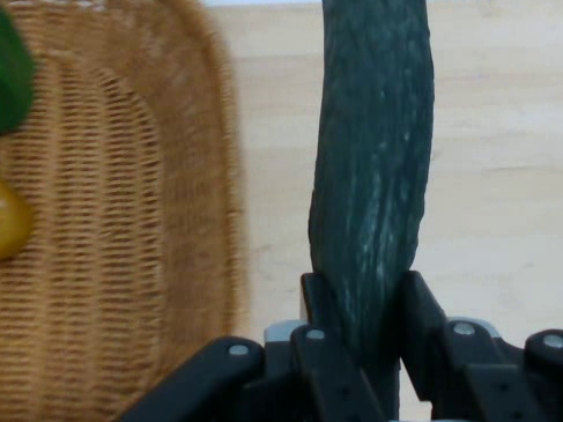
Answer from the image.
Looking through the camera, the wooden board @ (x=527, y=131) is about 47.1 centimetres away.
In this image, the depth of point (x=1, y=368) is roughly 36.7 centimetres.
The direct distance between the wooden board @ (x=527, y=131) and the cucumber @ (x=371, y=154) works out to 32.0 centimetres.
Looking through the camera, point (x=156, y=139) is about 43.4 centimetres away.
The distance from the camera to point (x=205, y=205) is 39.2 centimetres.
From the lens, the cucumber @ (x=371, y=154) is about 18.4 centimetres away.
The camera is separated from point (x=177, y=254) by 39.9 centimetres.
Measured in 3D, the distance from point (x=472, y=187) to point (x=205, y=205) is 17.3 centimetres.
